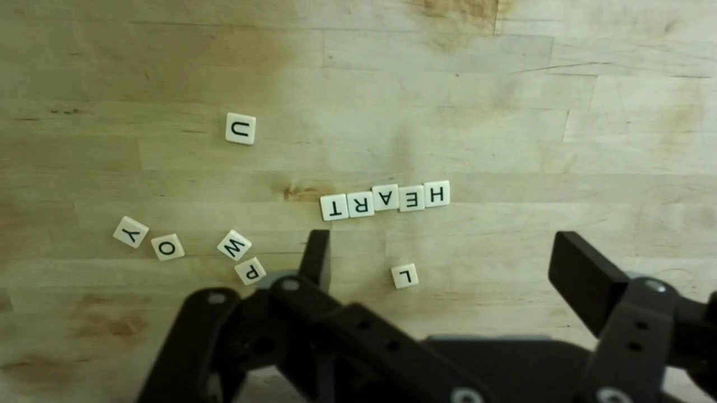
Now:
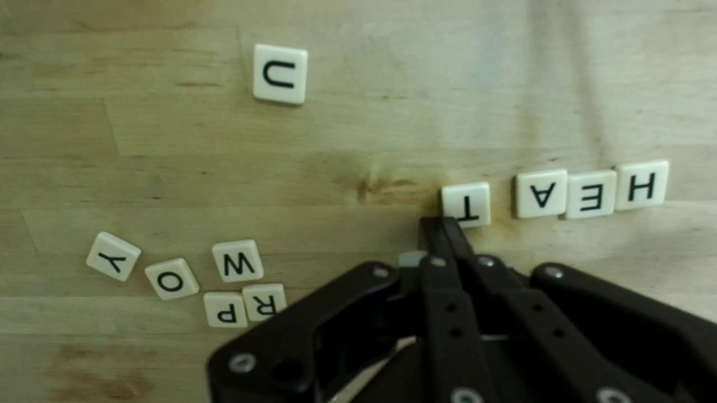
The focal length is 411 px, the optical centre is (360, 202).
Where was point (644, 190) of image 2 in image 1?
[438, 196]
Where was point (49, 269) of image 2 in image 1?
[85, 240]
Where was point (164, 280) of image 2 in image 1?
[163, 247]
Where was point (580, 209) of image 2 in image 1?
[407, 206]
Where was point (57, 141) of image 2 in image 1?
[104, 160]
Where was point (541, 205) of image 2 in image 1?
[385, 203]
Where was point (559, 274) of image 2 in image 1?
on the gripper
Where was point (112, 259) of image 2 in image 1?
[130, 233]
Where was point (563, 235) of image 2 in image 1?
[400, 221]
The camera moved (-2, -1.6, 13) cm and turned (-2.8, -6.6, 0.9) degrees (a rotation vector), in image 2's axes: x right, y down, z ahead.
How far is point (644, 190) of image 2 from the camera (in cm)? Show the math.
Same point in image 1: (438, 196)
Lens distortion: small
Without the rotation = (438, 196) rotated by (2.8, 6.6, -0.9) degrees = (488, 174)
Shift in x = 488 − 644 = -156 px
Pixels from centre = 488 − 360 = 128 px
Depth = (focal length × move right − pixels from centre × move ahead) / shift = (411 × (-2) − 128 × 13) / (-156) = (-822 − 1664) / (-156) = -2486 / (-156) = 15.9 cm
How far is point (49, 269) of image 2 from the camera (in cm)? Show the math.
Same point in image 1: (85, 240)
Lens distortion: small
Without the rotation = (85, 240) rotated by (2.8, 6.6, -0.9) degrees = (150, 222)
Shift in x = 150 − 49 = 101 px
Pixels from centre = 150 − 360 = -210 px
Depth = (focal length × move right − pixels from centre × move ahead) / shift = (411 × (-2) − (-210) × 13) / 101 = (-822 − (-2730)) / 101 = 1908 / 101 = 18.9 cm
